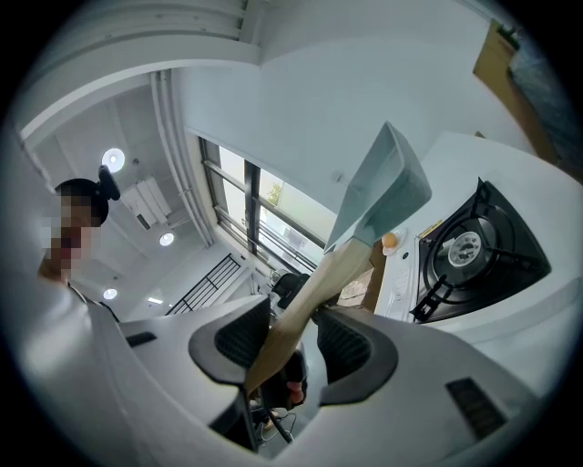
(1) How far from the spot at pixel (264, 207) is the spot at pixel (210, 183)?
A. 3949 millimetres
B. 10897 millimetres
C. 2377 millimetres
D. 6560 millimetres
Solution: C.
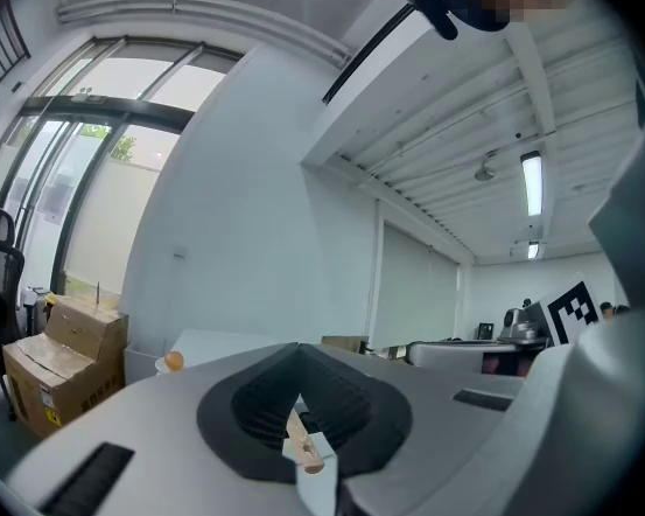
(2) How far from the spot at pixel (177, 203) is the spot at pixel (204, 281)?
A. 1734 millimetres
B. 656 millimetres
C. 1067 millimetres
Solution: B.
